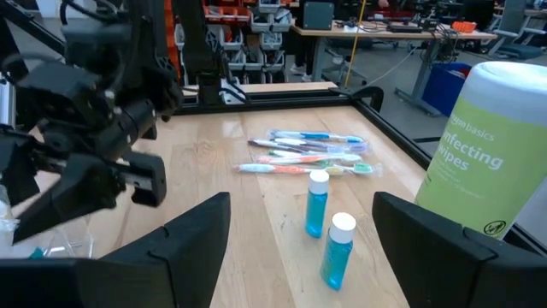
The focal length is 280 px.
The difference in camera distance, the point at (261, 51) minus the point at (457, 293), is 212.0 cm.
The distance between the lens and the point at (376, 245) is 35.4 cm.
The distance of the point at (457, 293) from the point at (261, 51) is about 229.0 cm.
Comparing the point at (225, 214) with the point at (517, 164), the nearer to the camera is the point at (225, 214).
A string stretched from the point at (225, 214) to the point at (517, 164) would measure 30.2 cm.
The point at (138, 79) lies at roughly 31.7 cm from the camera.
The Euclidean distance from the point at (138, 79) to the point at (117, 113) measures 5.4 cm.
